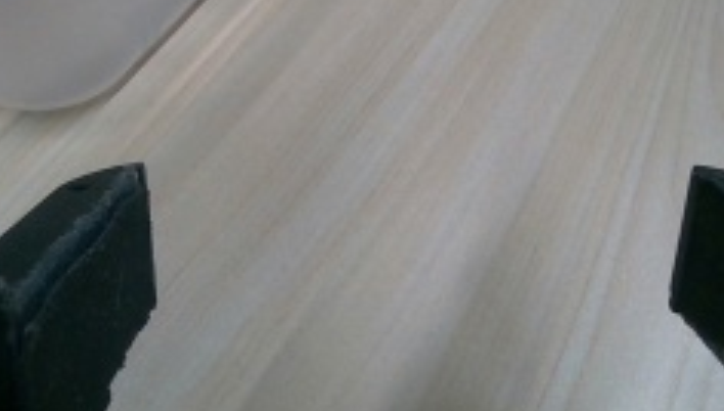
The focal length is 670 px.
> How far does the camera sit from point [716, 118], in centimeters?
18.0
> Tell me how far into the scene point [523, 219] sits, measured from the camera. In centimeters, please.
16.1
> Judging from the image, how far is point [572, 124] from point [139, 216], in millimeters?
126
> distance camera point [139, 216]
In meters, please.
0.082
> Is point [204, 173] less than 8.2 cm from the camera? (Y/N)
N
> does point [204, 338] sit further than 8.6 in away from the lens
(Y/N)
N
